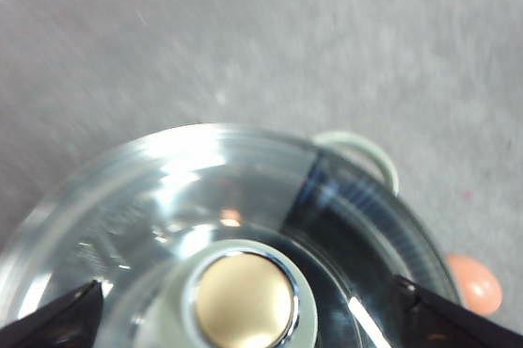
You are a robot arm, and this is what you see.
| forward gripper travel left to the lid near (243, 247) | 49mm |
